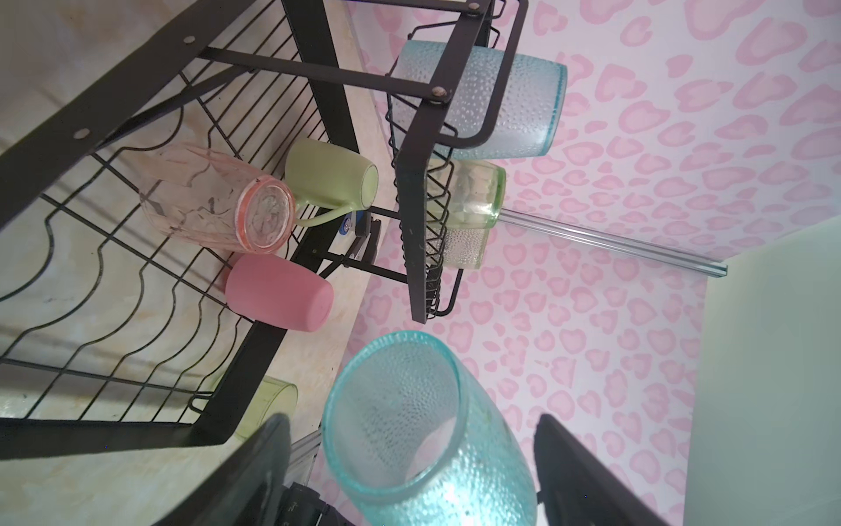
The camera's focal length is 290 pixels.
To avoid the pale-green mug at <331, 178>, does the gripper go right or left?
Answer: right
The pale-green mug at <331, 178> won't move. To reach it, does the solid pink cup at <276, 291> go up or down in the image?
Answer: up
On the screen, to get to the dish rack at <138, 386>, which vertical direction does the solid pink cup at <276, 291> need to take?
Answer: down
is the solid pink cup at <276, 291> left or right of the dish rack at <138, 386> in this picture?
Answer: right
